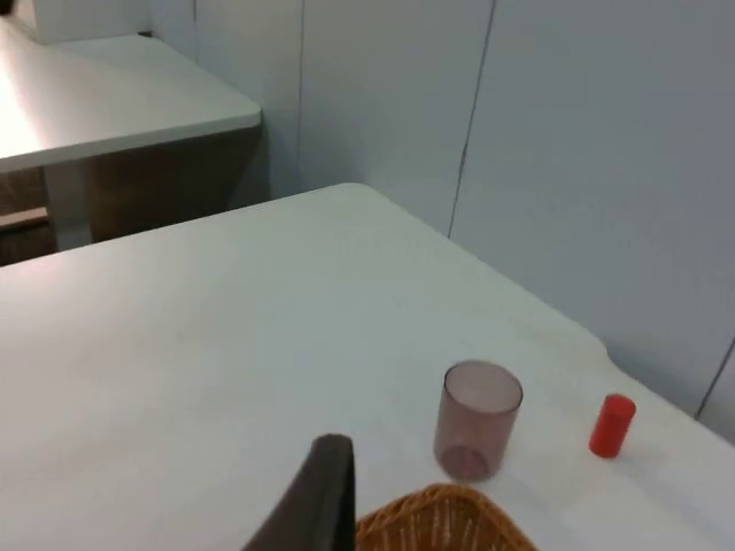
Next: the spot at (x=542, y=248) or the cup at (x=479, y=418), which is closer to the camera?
the cup at (x=479, y=418)
